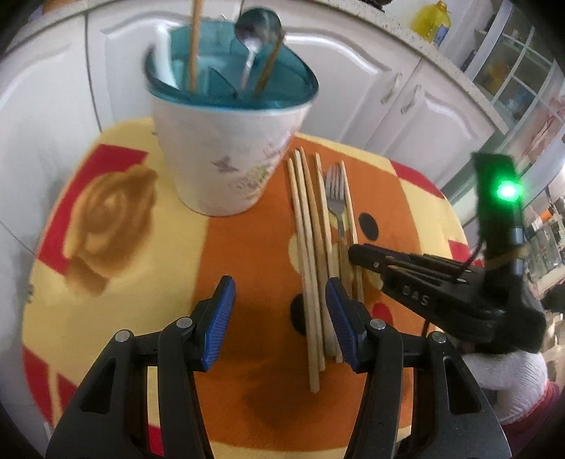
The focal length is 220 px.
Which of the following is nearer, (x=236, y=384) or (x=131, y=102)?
(x=236, y=384)

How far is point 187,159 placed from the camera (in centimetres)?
12.4

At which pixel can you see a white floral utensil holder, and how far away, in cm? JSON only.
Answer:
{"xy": [225, 151], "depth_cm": 11.6}

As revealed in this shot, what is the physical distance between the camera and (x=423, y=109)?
46.0cm

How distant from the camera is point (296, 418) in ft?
0.389

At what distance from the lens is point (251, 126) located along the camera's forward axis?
0.104 meters

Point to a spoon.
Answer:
(256, 29)

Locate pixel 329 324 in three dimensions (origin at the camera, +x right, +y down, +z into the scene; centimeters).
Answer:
(4.1, 7.5, 16.1)

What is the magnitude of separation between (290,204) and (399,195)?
182 mm

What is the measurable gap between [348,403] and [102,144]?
15.29 inches

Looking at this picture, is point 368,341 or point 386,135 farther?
point 386,135

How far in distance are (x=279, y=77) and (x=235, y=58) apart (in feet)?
0.155

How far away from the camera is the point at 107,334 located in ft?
0.368

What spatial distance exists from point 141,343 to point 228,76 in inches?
7.83

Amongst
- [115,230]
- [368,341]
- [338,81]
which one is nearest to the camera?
[368,341]

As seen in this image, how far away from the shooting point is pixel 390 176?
0.304m

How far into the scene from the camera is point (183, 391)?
45 mm

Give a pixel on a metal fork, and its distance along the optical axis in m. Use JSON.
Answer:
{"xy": [335, 201], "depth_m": 0.236}

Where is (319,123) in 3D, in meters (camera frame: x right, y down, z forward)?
(0.114, -0.304, 0.557)

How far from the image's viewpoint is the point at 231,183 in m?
0.148
